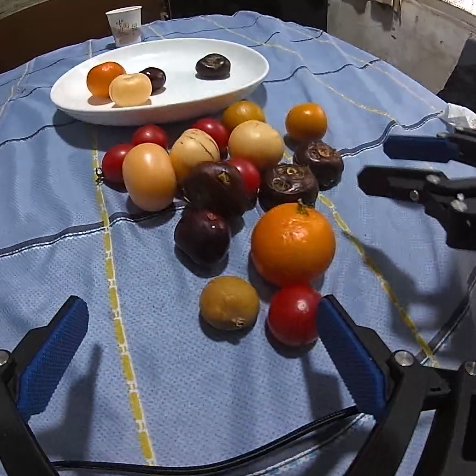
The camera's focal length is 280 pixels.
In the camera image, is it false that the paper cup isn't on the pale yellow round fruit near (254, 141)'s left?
yes
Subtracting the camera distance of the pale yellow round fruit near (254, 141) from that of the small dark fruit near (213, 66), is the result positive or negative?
positive
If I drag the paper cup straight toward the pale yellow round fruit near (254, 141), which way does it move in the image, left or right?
right
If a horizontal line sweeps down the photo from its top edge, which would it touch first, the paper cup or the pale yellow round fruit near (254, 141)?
the paper cup
